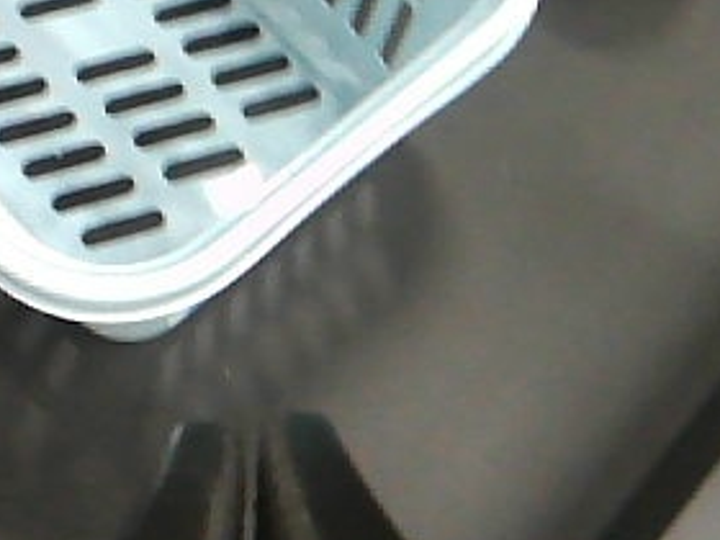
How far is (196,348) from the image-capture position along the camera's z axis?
0.471m

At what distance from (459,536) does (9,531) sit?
15.8cm

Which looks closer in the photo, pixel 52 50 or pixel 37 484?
pixel 37 484

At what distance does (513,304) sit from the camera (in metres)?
0.490

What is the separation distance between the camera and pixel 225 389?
46.8 cm

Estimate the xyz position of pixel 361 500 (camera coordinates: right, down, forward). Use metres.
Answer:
(0.000, 0.017, 0.099)

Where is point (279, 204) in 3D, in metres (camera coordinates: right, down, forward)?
(-0.021, -0.018, 0.342)

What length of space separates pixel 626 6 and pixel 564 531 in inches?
8.45

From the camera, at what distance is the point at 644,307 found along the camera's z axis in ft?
1.626

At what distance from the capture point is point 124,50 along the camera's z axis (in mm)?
492

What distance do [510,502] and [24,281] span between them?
217 mm

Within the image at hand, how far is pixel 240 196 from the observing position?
481 mm

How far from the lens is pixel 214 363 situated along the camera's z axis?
0.470m

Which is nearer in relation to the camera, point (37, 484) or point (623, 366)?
point (37, 484)

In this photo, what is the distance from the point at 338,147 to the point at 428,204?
0.154 metres

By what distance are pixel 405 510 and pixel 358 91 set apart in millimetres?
158

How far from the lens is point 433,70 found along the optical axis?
0.353 meters

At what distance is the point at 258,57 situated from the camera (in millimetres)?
498

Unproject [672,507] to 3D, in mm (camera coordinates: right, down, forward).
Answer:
(99, 75, 423)

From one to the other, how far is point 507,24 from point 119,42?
0.627ft
